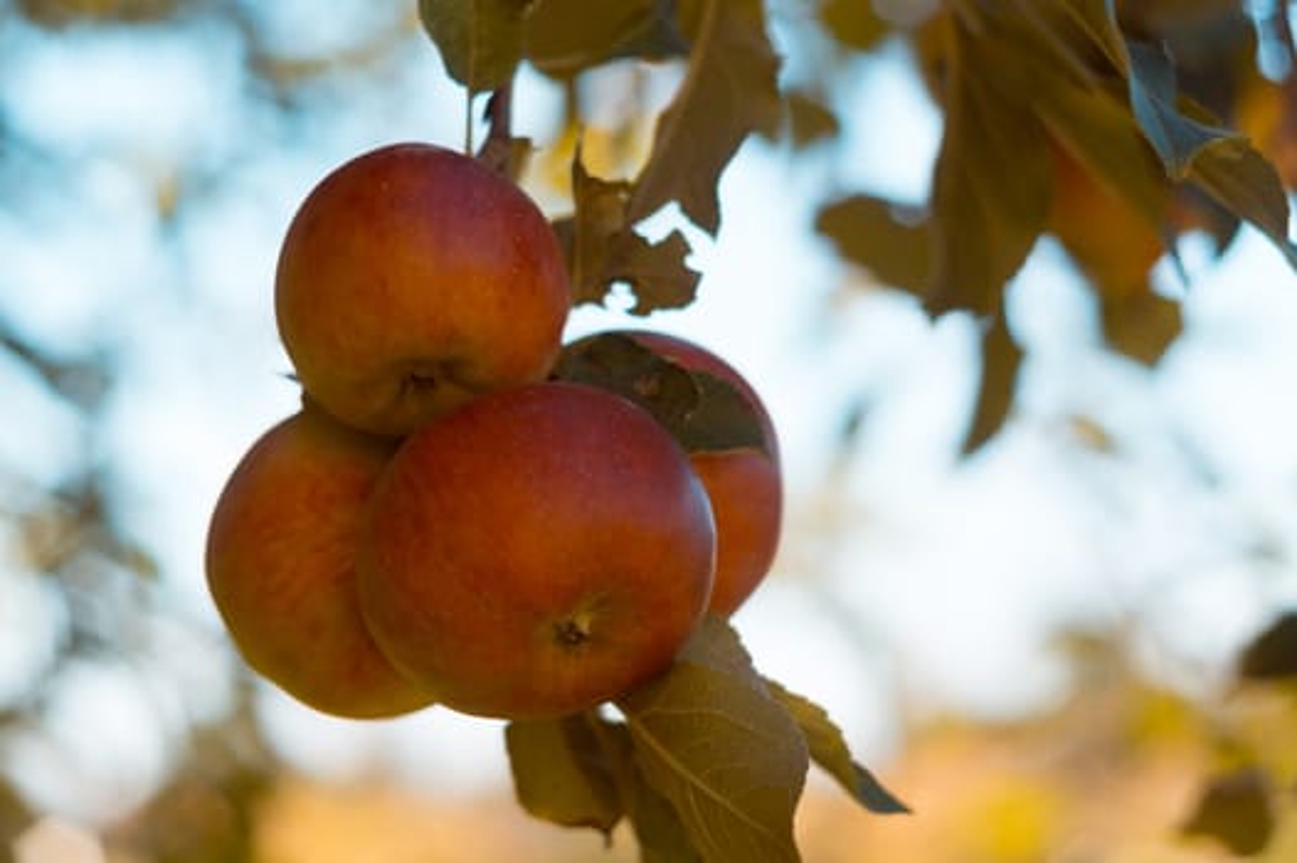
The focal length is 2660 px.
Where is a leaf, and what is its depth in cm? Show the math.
Pixel: (985, 176)
Opposite edges: (977, 311), (992, 40)
Size in the image = sqrt((992 - 977)^2 + (311 - 40)^2) = 271 px
Physical size: about 7.0 cm
Depth = focal length * physical size / size in the image = 2660 * 7.0 / 271 = 68.7 cm
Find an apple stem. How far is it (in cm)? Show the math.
Pixel: (499, 134)
Opposite edges: (499, 173), (501, 87)
Size in the image = sqrt((501 - 499)^2 + (173 - 87)^2) = 86 px
Physical size: about 1.9 cm
Depth = focal length * physical size / size in the image = 2660 * 1.9 / 86 = 58.8 cm
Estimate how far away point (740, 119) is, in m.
0.633
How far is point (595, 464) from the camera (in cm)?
51.9
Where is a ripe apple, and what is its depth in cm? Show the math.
Pixel: (536, 553)
Opposite edges: (366, 617), (701, 486)
Size in the image = sqrt((701 - 366)^2 + (617 - 486)^2) = 360 px
Physical size: about 7.0 cm
Depth = focal length * physical size / size in the image = 2660 * 7.0 / 360 = 51.7 cm
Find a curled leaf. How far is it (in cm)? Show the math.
Pixel: (666, 393)
Opposite edges: (568, 346), (768, 442)
Size in the image = sqrt((768 - 568)^2 + (442 - 346)^2) = 222 px
Physical size: about 4.7 cm
Depth = focal length * physical size / size in the image = 2660 * 4.7 / 222 = 56.3 cm
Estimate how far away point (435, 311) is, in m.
0.531
